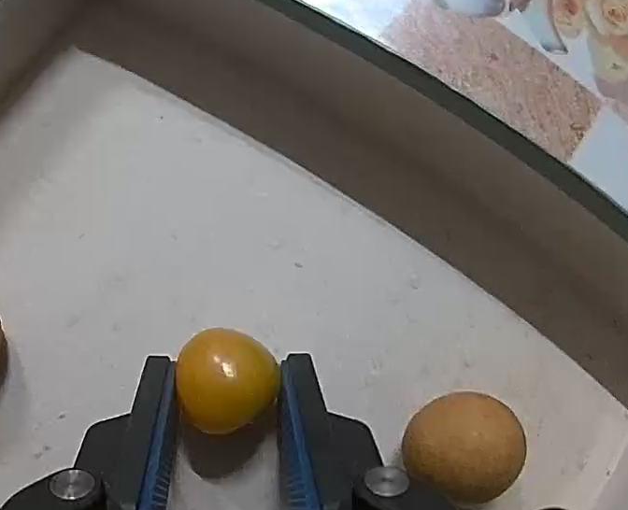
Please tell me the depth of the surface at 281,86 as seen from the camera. 5.8 inches
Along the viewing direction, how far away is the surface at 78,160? 5.7 inches
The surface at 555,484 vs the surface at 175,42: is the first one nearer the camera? yes
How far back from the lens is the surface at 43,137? 5.7 inches
